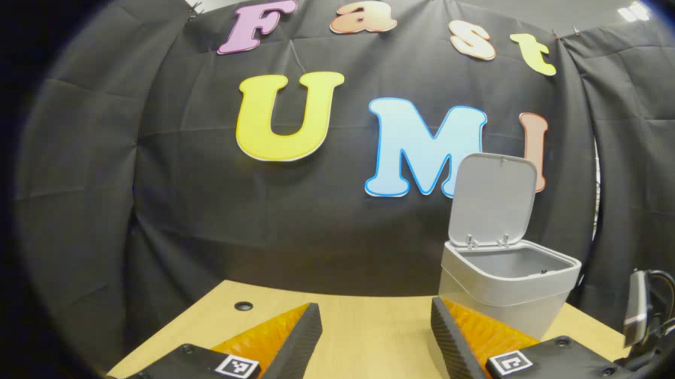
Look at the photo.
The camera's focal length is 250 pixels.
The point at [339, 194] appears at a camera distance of 76 cm.
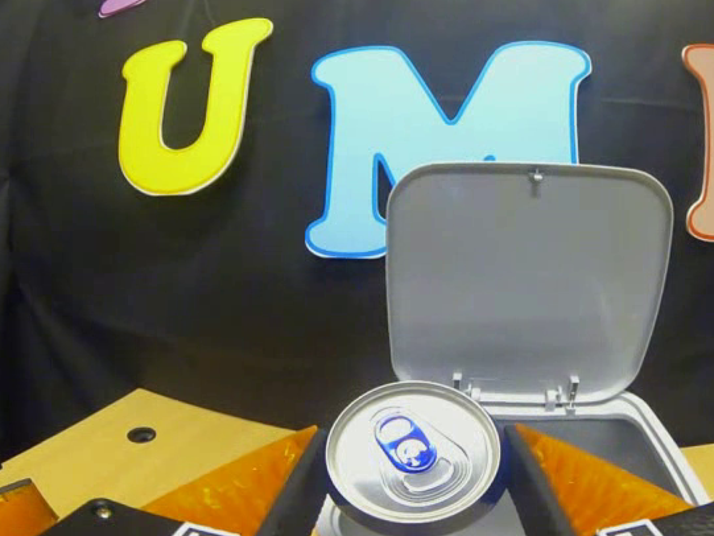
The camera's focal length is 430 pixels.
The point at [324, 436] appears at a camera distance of 14 cm.
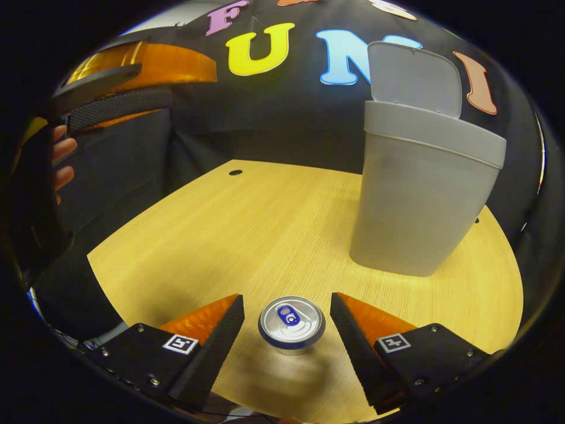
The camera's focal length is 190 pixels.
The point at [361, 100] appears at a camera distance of 43 cm.
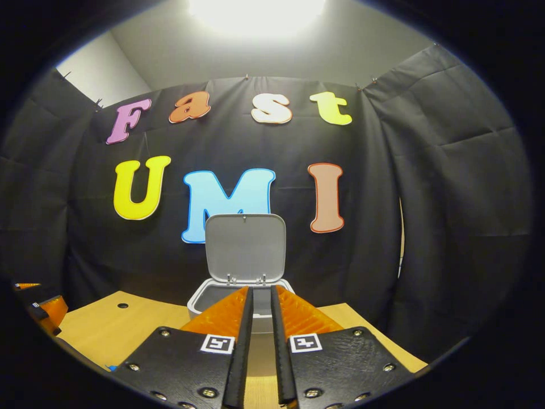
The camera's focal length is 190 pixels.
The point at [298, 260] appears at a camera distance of 65 cm.
